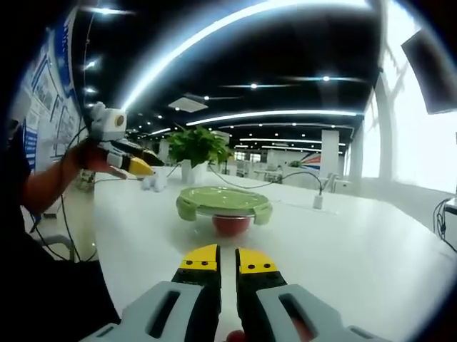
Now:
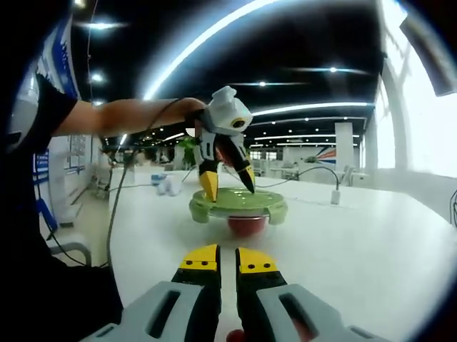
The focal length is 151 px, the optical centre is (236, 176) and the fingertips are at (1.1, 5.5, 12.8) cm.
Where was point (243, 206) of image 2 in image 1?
[230, 206]
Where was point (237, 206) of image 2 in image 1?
[223, 205]
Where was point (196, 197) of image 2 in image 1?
[184, 194]
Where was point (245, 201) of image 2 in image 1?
[231, 200]
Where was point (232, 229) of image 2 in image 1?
[217, 227]
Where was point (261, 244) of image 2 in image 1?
[246, 243]
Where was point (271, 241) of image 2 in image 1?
[256, 241]
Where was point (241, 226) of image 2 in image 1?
[226, 225]
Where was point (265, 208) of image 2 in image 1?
[251, 209]
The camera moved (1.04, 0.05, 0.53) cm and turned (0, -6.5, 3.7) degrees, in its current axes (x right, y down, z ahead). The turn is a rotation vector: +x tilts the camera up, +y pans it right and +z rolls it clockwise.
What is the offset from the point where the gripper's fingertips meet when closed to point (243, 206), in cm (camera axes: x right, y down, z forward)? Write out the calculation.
Match in image 1: (230, 206)
Lens distortion: small
Corrected for the turn = (230, 206) rotated by (0, 6.5, -3.7) degrees = (249, 206)
Disparity in x = 249 - 243 = 6 px, too small to triangulate
Depth by eye: about 21.4 cm
Right of the camera: about 1.1 cm
Down from the camera: about 4.4 cm
Offset = (right, down, depth) - fingertips = (1.1, 4.4, 21.4) - (1.1, 5.5, 12.8) = (0.0, -1.1, 8.6) cm
If I closed now, would that point be between the fingertips? no
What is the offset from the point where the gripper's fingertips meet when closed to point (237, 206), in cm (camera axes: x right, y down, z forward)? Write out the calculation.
Match in image 1: (223, 205)
Lens distortion: small
Corrected for the turn = (223, 205) rotated by (0, 6.5, -3.7) degrees = (242, 205)
Disparity in x = 242 - 237 = 5 px, too small to triangulate
Depth by eye: about 21.7 cm
Right of the camera = (x - centre x) * depth / focal length = (237 - 236) * 21.7 / 151 = 0.1 cm
Down from the camera = (y - centre y) * depth / focal length = (206 - 176) * 21.7 / 151 = 4.3 cm
Offset = (right, down, depth) - fingertips = (0.1, 4.3, 21.7) - (1.1, 5.5, 12.8) = (-1.0, -1.2, 8.9) cm
If I closed now, would that point be between the fingertips? no
